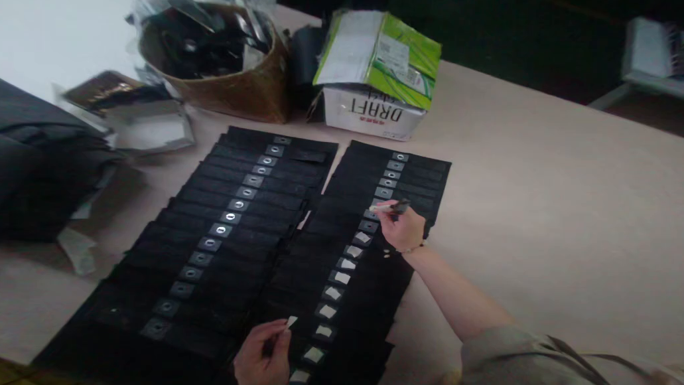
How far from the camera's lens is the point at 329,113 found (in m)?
0.502

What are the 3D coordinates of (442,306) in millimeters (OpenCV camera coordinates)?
(163, 243, 302)

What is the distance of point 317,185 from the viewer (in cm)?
50.0

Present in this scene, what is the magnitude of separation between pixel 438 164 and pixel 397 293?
0.415 meters

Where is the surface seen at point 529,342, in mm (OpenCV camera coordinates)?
(228, 242, 211)

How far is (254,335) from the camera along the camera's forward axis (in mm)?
306

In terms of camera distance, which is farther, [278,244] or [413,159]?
[413,159]

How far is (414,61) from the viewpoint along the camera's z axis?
47.6cm

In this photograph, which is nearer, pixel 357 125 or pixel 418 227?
pixel 418 227

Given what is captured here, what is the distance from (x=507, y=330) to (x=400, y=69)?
0.615 m

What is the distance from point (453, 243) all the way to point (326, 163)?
390 millimetres

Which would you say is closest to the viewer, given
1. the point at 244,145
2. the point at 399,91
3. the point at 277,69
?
the point at 399,91

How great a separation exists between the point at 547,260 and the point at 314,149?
2.142 ft

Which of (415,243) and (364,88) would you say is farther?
(364,88)

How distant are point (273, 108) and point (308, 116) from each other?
7.9cm

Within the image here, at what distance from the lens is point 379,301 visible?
15.51 inches

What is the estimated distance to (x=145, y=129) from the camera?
0.505 metres

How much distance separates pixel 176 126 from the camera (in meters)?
0.511

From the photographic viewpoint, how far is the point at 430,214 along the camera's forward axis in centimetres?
47.3

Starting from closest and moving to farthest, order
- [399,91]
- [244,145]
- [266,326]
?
[266,326], [399,91], [244,145]

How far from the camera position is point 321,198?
48.5cm

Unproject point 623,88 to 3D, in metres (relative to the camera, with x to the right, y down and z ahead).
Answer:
(1.578, -0.774, 1.078)

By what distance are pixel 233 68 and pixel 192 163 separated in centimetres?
27.5
